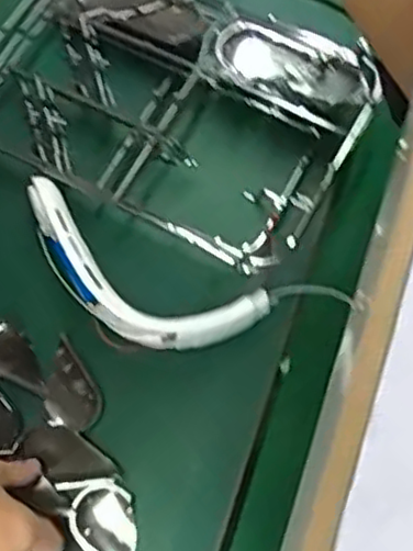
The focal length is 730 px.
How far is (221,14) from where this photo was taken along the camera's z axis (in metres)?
0.70

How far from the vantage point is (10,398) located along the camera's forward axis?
0.61 m

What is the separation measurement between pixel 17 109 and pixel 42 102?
2.7 cm

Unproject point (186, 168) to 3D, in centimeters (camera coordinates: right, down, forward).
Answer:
(-2.1, -10.1, 70.0)

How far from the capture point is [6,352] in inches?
24.40

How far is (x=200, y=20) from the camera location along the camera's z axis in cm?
69.8

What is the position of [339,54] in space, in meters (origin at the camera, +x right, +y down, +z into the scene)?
(0.118, -0.196, 0.669)

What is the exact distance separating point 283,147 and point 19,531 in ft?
1.38

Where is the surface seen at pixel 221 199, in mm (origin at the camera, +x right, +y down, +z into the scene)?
(13, -70, 688)

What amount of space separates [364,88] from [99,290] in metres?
0.30

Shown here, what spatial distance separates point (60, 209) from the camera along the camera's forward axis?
63.4cm

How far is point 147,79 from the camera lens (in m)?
0.72

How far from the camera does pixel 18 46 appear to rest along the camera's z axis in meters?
0.70

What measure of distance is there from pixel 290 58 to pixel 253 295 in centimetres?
22.5

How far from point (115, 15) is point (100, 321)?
30.4 cm

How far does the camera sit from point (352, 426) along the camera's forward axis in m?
0.17

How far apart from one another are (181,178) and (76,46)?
0.17 meters

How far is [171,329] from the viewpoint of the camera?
596mm
